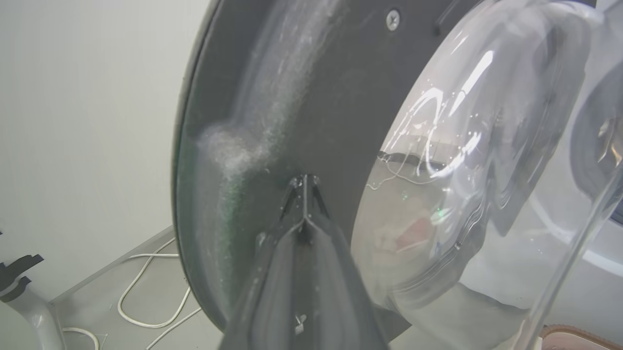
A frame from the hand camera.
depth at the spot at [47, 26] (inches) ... 17.2
